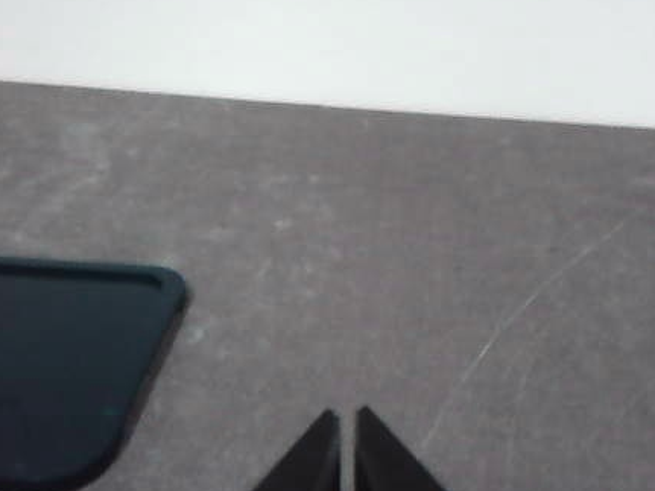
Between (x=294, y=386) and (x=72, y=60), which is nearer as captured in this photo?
(x=294, y=386)

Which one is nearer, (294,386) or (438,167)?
(294,386)

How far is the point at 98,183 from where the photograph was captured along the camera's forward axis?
51.4 cm

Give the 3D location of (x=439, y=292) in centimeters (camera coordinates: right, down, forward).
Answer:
(6.8, 2.8, 40.9)

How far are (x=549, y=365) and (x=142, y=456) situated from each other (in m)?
0.205

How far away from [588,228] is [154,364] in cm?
32.7

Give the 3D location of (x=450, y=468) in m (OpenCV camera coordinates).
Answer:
(0.052, 0.094, 0.286)

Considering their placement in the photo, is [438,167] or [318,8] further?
[318,8]

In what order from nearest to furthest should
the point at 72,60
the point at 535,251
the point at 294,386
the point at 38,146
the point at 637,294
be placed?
1. the point at 294,386
2. the point at 637,294
3. the point at 535,251
4. the point at 38,146
5. the point at 72,60

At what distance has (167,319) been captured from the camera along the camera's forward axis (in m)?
0.359

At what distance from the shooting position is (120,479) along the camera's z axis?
273 millimetres

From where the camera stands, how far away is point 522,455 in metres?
0.294

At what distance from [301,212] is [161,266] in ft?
0.388

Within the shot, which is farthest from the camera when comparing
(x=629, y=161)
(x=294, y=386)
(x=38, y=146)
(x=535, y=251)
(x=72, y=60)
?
(x=72, y=60)

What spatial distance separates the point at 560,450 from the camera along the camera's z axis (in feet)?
0.977

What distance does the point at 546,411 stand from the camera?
1.051 feet

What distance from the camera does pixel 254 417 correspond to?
30.7cm

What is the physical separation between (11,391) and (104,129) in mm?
350

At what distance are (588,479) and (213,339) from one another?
19.0cm

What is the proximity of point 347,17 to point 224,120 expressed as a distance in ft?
0.505

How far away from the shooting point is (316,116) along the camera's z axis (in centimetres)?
68.3

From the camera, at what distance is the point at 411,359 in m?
0.350

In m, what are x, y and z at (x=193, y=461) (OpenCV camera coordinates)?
(-0.055, 0.089, 0.282)
